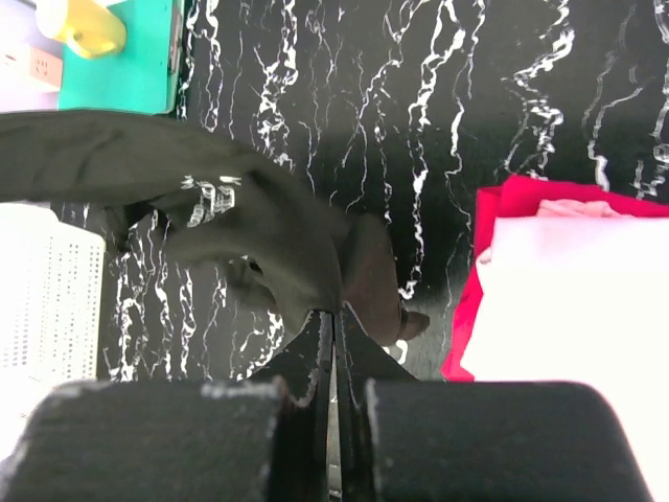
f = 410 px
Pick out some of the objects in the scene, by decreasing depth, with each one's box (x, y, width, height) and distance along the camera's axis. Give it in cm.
white plastic basket: [0, 204, 105, 255]; 76.7 cm
white power outlet: [0, 44, 63, 48]; 73.6 cm
green cutting board: [59, 0, 113, 114]; 67.0 cm
yellow mug: [37, 0, 89, 59]; 62.4 cm
red folded cloth: [442, 176, 227, 206]; 37.8 cm
pink cloth: [536, 199, 97, 19]; 35.4 cm
white folded cloth: [462, 218, 207, 284]; 33.5 cm

